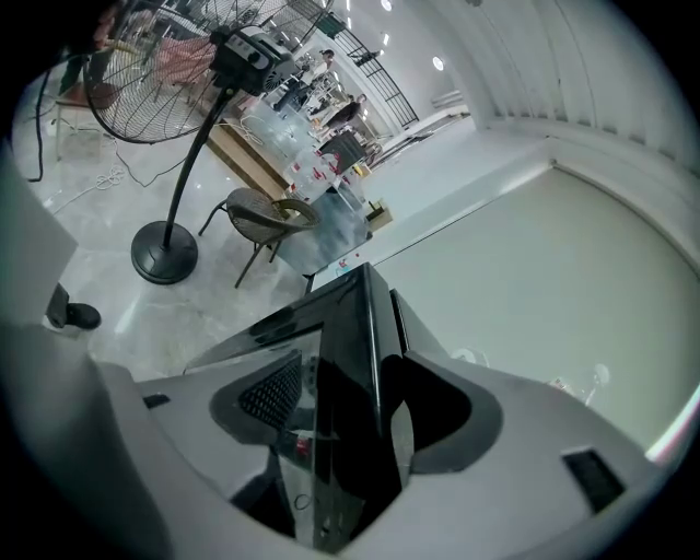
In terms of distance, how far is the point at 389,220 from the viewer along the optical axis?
133.1 centimetres

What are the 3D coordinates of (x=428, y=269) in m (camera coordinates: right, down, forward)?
(0.517, -0.025, 1.083)

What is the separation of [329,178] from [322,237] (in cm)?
84.4

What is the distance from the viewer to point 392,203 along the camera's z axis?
5.070 feet

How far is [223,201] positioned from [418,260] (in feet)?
4.370

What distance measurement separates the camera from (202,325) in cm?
71.2

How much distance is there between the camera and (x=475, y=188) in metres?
1.011

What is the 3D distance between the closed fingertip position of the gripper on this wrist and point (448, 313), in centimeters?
89.8

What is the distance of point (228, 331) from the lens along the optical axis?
0.821m

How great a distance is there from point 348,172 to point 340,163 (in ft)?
1.640

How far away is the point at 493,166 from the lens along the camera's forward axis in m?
0.925

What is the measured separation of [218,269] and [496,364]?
1.601 meters

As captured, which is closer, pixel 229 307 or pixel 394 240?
pixel 229 307

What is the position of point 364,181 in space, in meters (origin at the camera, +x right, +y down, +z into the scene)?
(0.228, -1.770, 2.943)

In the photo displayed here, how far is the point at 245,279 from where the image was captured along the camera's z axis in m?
1.078

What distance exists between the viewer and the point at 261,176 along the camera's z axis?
5.222 ft

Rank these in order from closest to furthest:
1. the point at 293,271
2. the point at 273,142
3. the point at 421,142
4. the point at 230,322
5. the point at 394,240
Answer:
the point at 230,322 → the point at 394,240 → the point at 293,271 → the point at 273,142 → the point at 421,142

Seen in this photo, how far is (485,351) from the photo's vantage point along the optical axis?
586 millimetres

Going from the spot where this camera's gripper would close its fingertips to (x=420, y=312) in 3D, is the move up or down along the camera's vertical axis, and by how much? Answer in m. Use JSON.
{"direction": "down", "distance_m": 0.179}

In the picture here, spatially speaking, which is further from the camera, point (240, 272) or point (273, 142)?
point (273, 142)

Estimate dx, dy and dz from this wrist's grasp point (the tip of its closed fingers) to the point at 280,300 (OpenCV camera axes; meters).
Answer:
(-0.577, 0.166, 1.163)

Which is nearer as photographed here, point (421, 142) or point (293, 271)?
point (293, 271)

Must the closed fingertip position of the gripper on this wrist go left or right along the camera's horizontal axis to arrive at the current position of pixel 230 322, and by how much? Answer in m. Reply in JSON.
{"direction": "left", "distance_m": 0.743}

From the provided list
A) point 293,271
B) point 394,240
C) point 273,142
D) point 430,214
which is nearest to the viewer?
point 430,214

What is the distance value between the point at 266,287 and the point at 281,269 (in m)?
0.266

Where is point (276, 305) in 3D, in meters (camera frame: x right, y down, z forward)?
(-0.597, 0.253, 1.212)

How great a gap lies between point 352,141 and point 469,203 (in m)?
1.876
